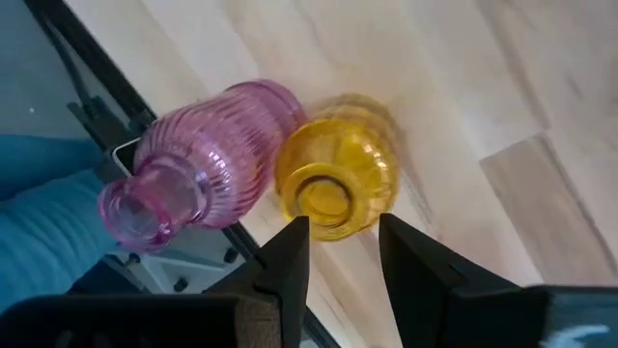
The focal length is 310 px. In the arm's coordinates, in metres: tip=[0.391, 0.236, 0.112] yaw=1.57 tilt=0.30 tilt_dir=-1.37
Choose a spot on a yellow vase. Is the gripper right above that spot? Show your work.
Yellow vase: pixel (337, 179)
Where the gripper would land: (358, 194)
Offset right in the picture ≈ -0.010 m
Offset up in the picture ≈ 0.006 m
Picture right, in the arm's axes = (cos(yaw), sin(yaw)) = (cos(1.57), sin(1.57)) = (0.001, 1.000)
Picture up, in the arm's axes = (-sin(yaw), cos(yaw)) = (-1.000, 0.001)
Move = offset right × picture right + offset up × picture up = -0.010 × (0.001, 1.000) + 0.006 × (-1.000, 0.001) = (-0.006, -0.010) m
Target = tip + move = (0.391, 0.236) + (-0.006, -0.010) = (0.385, 0.226) m
Distance to move = √((-0.006)² + (-0.010)²) = 0.012 m
Lined up (within 0.02 m)? 0.012 < 0.02, so yes
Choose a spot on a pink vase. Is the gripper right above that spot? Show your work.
Pink vase: pixel (209, 154)
Where the gripper would land: (358, 194)
Offset right in the picture ≈ -0.068 m
Offset up in the picture ≈ 0.012 m
Picture right, in the arm's axes = (cos(yaw), sin(yaw)) = (cos(1.57), sin(1.57)) = (0.001, 1.000)
Picture up, in the arm's axes = (-sin(yaw), cos(yaw)) = (-1.000, 0.001)
Move = offset right × picture right + offset up × picture up = -0.068 × (0.001, 1.000) + 0.012 × (-1.000, 0.001) = (-0.012, -0.068) m
Target = tip + move = (0.391, 0.236) + (-0.012, -0.068) = (0.379, 0.168) m
Distance to move = √((-0.012)² + (-0.068)²) = 0.069 m
Lined up (within 0.02 m)? 0.069 ≥ 0.02, so no
